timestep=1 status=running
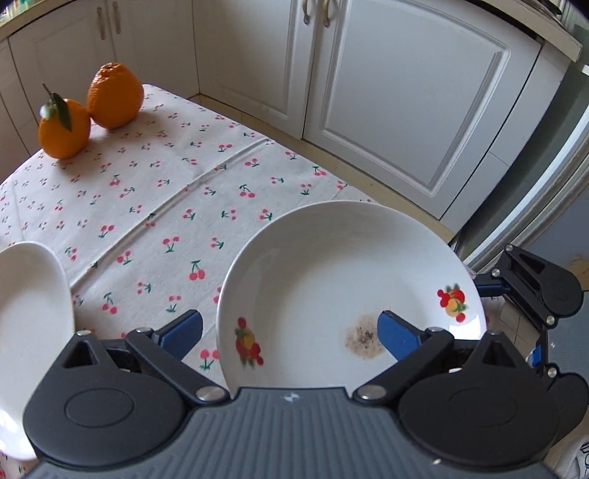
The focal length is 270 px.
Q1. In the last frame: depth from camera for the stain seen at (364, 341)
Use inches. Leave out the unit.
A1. 6.8

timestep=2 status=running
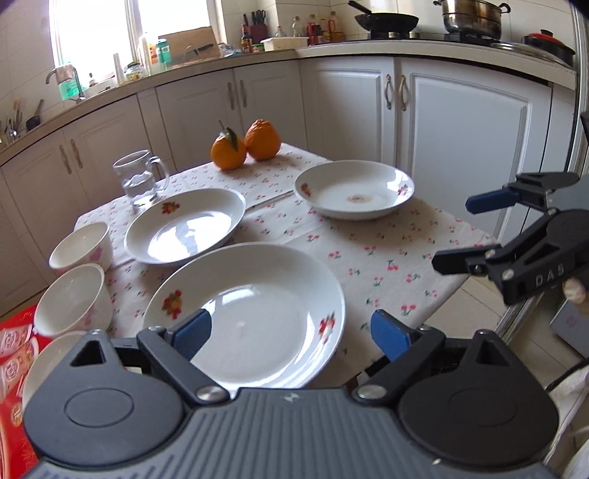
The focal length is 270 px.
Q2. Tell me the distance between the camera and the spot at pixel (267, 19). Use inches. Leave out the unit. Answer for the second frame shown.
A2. 49.1

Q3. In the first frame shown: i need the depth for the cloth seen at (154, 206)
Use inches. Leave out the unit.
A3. 8.5

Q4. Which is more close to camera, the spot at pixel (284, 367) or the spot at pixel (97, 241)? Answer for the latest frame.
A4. spot at pixel (284, 367)

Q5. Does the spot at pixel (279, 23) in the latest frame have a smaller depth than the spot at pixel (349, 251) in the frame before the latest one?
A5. no

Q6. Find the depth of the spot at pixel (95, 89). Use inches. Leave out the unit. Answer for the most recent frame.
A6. 40.6

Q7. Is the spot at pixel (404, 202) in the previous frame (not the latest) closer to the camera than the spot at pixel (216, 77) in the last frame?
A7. yes

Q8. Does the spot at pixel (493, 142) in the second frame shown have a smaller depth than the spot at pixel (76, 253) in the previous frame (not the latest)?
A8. no

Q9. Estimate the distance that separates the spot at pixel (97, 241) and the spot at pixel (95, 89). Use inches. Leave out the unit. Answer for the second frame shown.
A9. 54.9

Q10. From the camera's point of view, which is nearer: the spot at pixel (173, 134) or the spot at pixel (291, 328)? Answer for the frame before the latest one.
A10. spot at pixel (291, 328)

